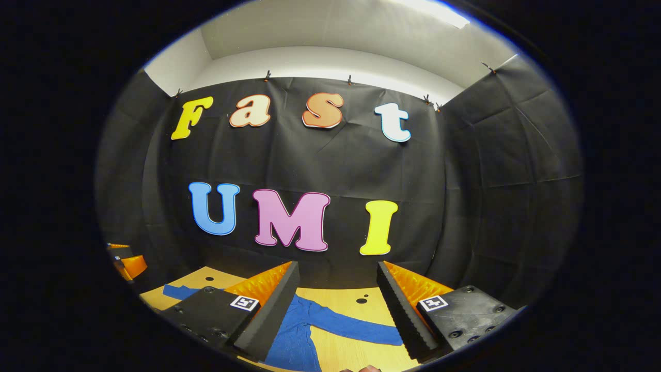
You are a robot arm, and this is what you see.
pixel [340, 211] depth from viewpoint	75 cm
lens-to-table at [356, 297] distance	70 cm
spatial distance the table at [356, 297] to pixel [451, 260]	56 cm
